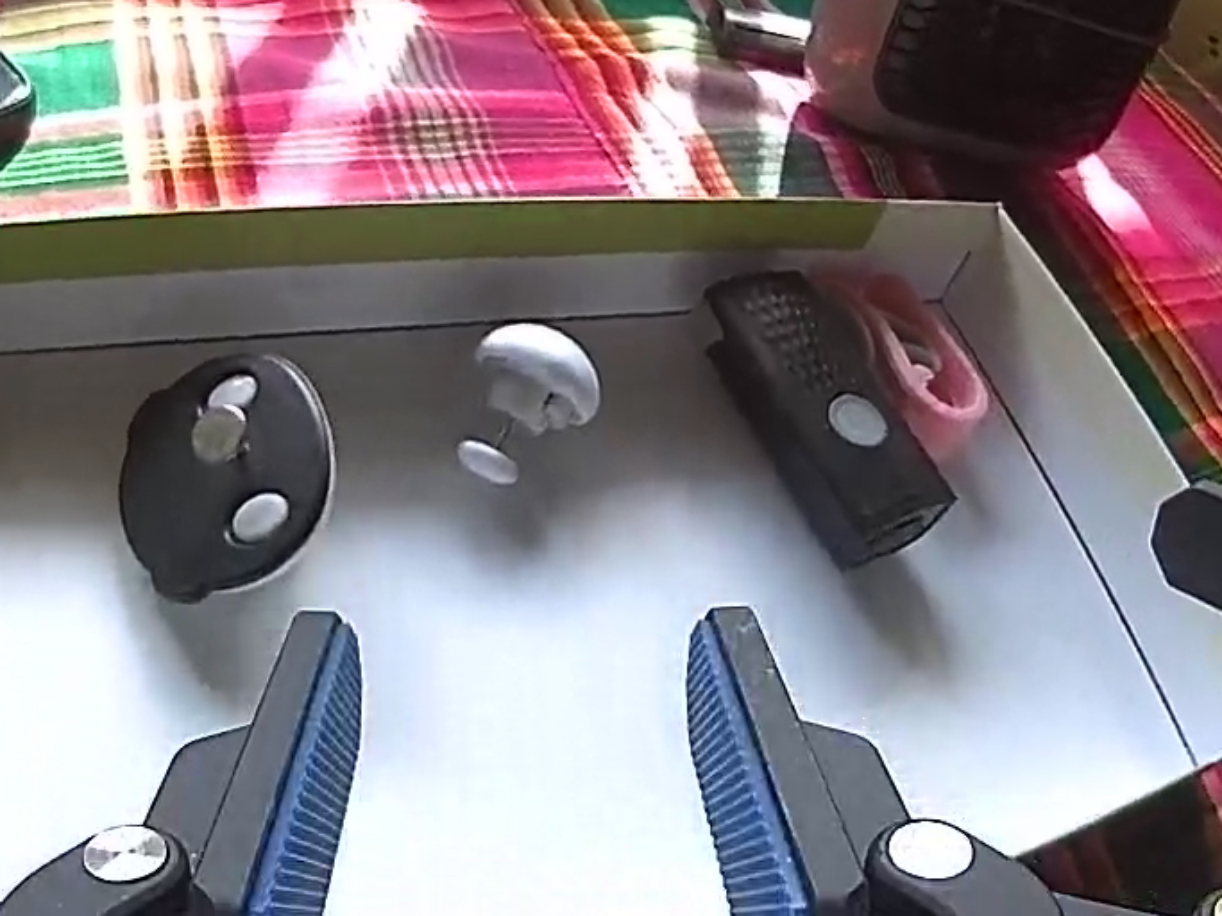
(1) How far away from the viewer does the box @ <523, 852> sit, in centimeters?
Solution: About 16.7 centimeters.
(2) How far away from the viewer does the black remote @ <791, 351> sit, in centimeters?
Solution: About 22.5 centimeters.
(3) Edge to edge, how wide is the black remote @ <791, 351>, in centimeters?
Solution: About 3.0 centimeters.
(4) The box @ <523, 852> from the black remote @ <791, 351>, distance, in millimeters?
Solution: About 115 millimeters.
